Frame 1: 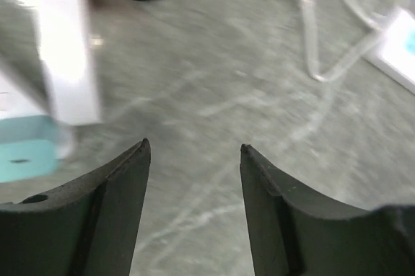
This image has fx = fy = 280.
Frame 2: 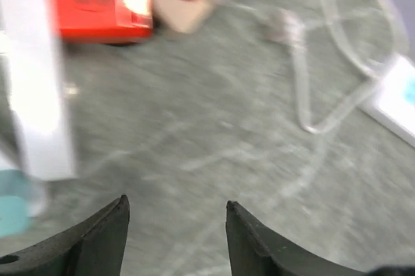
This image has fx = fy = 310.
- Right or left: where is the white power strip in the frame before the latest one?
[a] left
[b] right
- [b] right
